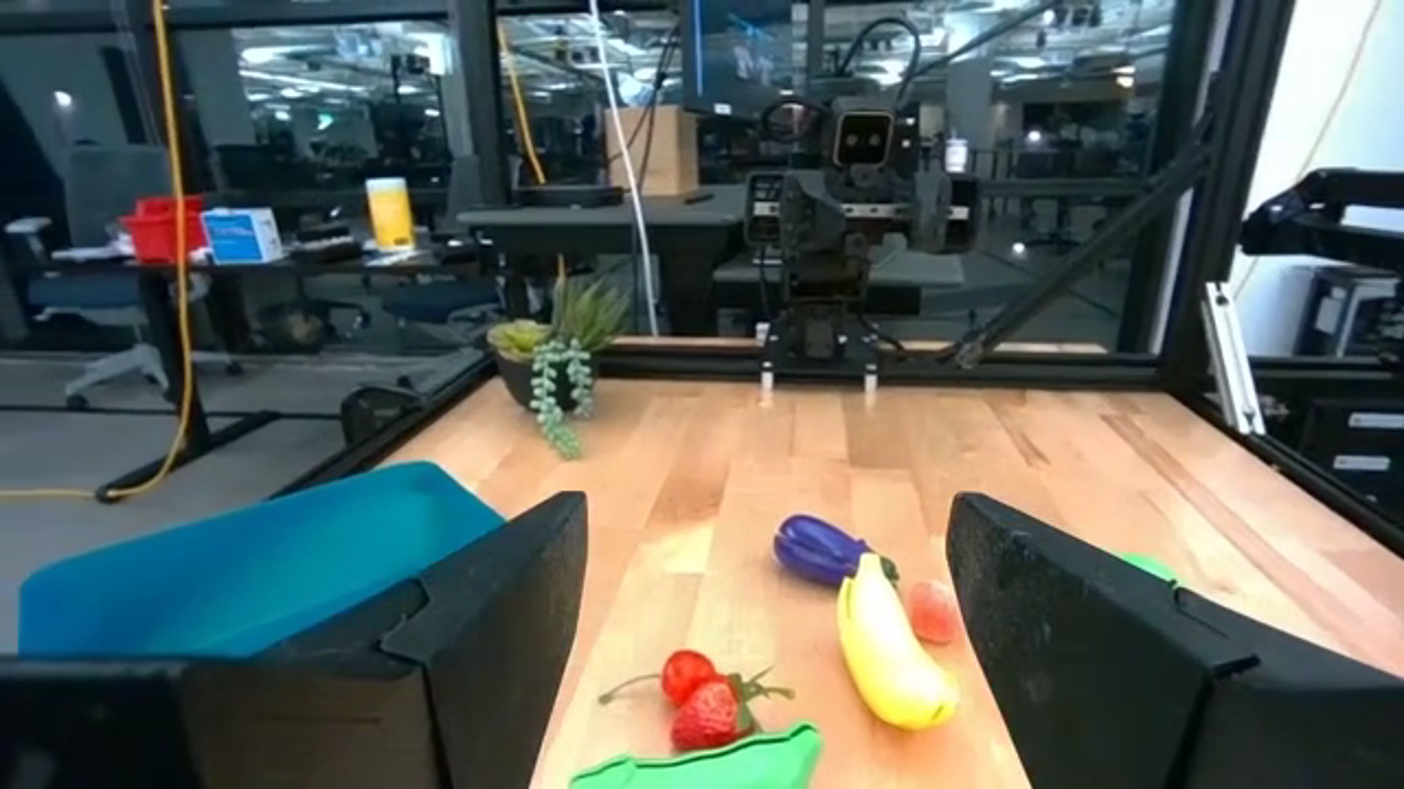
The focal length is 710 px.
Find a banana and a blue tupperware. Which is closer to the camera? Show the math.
Banana: pixel (909, 693), depth ≈ 28.5 cm
Blue tupperware: pixel (207, 590), depth ≈ 36.7 cm
Compare the depths: 28.5 < 36.7
Closer: banana
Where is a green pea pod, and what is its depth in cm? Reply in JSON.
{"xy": [768, 759], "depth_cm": 25.7}
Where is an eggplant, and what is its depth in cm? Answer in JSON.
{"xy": [817, 549], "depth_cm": 40.3}
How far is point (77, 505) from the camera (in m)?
2.260
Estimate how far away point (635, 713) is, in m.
0.317
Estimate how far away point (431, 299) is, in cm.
304.2
